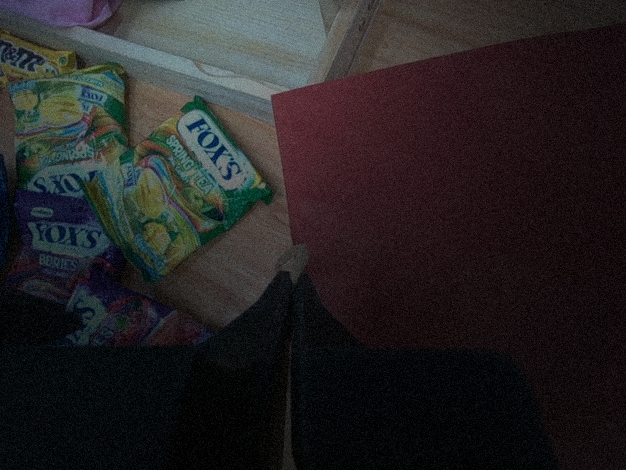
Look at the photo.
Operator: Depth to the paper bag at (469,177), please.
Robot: Approx. 24.5 cm.
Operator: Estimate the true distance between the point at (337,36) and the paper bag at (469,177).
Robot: Approx. 17.5 cm.
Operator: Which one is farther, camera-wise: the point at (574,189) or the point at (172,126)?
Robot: The point at (172,126).
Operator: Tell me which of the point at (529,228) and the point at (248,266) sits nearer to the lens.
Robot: The point at (529,228).
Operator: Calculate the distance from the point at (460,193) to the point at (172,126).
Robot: Approx. 27.5 cm.
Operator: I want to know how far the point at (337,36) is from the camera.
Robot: Approx. 32.6 cm.
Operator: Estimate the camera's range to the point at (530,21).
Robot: Approx. 35.0 cm.
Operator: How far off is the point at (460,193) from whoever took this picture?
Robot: Approx. 24.2 cm.
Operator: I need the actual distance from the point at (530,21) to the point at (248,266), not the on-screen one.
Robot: Approx. 34.9 cm.
